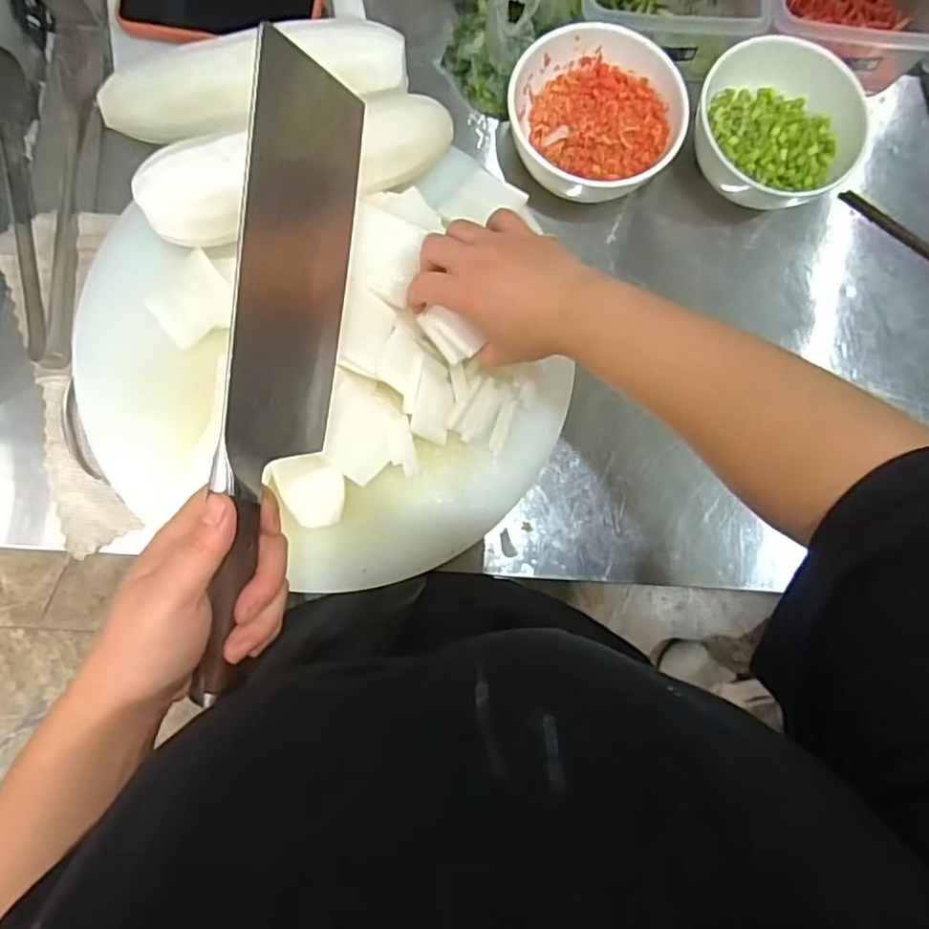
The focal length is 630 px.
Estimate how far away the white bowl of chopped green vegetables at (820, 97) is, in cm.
51.5
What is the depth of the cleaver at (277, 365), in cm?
31.7
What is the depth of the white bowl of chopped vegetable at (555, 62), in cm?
50.6
